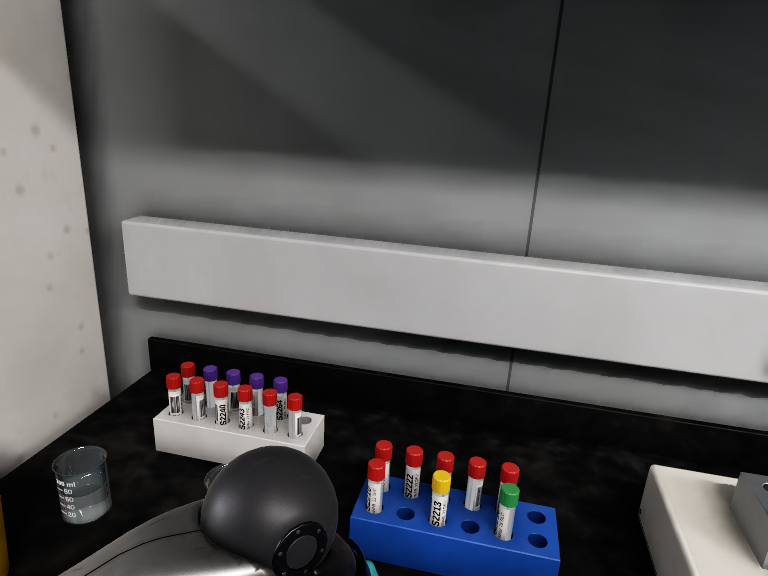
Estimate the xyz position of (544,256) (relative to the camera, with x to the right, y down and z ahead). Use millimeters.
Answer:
(220, -43, 747)

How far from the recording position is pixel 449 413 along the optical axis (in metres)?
0.838

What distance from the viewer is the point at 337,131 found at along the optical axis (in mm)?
758

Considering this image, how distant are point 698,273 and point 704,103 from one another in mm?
212

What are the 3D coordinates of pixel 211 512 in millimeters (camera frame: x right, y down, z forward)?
(-82, 107, 260)

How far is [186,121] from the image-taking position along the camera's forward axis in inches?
31.61

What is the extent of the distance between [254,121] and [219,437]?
1.440 feet

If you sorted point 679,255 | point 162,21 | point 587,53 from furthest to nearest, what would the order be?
point 162,21, point 679,255, point 587,53

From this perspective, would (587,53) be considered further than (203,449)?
No

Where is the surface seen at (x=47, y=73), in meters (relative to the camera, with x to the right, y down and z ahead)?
(-0.462, -0.294, 0.748)

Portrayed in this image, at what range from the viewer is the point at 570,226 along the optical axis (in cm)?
72.7

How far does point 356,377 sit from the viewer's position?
85.6cm

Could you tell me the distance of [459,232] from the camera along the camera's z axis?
0.763 m

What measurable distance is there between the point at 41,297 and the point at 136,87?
335 millimetres

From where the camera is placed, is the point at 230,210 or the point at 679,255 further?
the point at 230,210

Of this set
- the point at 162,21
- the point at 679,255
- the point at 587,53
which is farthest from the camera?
the point at 162,21

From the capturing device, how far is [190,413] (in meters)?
0.735

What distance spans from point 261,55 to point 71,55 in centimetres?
30.5

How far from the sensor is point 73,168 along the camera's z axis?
2.666 feet

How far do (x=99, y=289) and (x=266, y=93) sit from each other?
0.456 metres

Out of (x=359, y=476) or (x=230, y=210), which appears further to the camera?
(x=230, y=210)

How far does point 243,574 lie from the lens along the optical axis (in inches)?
9.52

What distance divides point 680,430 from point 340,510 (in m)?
0.487
